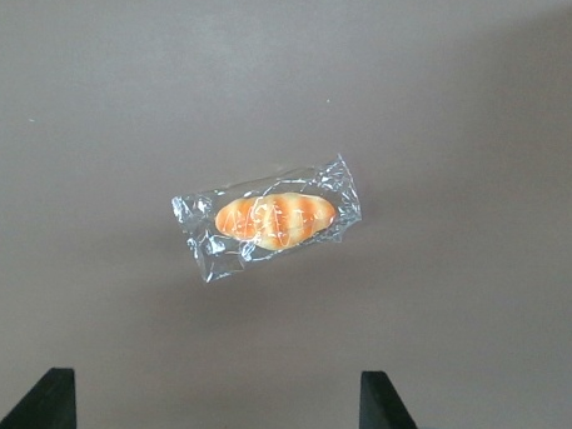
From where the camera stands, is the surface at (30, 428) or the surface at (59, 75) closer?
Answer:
Pretty sure it's the surface at (30, 428).
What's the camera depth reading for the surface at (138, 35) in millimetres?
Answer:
Looks like 507 millimetres.
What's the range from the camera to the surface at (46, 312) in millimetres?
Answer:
564 millimetres.
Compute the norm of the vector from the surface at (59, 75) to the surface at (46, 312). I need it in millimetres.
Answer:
278 millimetres
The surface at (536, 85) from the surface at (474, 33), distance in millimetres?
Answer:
Somewhere around 92 millimetres.
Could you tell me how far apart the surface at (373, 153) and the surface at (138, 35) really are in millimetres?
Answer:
About 290 millimetres apart.
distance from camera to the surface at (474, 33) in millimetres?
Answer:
The surface at (474, 33) sits about 535 millimetres away.
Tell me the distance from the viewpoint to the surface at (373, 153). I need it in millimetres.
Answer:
Around 554 millimetres.
